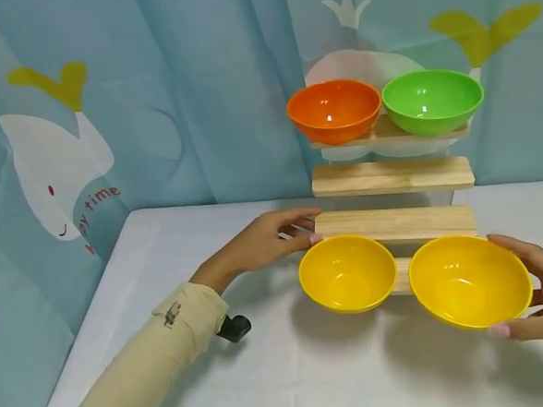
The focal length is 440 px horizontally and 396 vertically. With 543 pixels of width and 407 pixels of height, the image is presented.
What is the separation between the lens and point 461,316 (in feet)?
1.463

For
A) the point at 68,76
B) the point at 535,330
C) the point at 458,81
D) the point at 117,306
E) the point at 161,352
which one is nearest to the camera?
the point at 535,330

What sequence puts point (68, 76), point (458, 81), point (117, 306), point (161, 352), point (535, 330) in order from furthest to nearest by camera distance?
1. point (117, 306)
2. point (68, 76)
3. point (458, 81)
4. point (161, 352)
5. point (535, 330)

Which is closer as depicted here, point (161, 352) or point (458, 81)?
point (161, 352)

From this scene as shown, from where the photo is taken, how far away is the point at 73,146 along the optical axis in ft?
2.274

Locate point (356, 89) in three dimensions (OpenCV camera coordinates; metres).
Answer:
(0.109, -0.161, 0.559)

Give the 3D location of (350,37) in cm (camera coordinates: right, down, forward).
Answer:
(9.3, -21.7, 51.8)

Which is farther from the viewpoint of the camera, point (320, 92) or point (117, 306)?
point (117, 306)

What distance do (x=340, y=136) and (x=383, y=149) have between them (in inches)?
6.63

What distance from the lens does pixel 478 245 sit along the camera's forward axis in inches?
17.55

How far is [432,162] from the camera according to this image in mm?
567

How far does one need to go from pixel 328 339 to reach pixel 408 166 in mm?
271

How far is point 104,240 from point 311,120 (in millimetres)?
488

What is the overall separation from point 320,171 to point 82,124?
1.263 ft

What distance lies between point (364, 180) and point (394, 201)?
17.6cm

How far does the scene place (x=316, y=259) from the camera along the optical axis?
0.539 metres

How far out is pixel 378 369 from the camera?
52.6cm

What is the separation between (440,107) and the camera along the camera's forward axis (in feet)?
1.731

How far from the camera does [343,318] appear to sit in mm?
584

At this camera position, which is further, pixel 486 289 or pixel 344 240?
pixel 344 240

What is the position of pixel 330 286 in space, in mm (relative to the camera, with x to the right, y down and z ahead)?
(73, 115, 541)

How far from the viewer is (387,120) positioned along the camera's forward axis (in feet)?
1.811

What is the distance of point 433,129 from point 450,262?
0.179 meters
